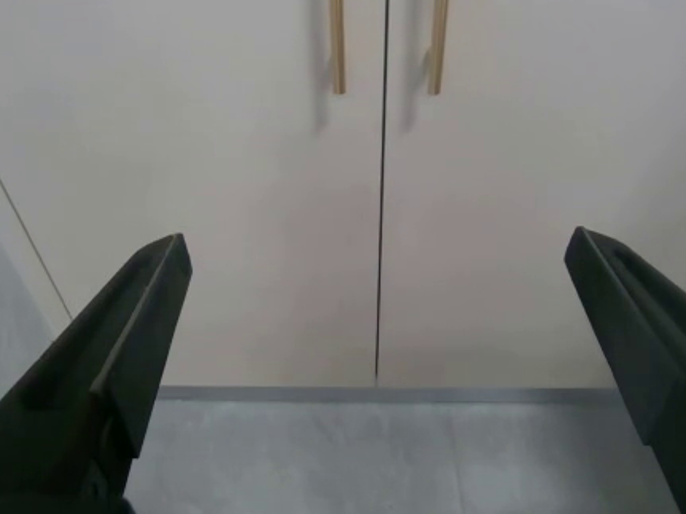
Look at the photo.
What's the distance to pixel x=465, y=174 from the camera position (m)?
Approximately 0.51 meters
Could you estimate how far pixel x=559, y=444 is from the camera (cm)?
Approximately 78 centimeters
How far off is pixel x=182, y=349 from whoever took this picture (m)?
Approximately 0.70 meters
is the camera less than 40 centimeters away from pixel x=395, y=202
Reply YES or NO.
NO
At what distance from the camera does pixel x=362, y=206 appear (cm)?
Approximately 54 centimeters
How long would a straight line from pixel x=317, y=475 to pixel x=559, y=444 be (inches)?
Approximately 15 inches
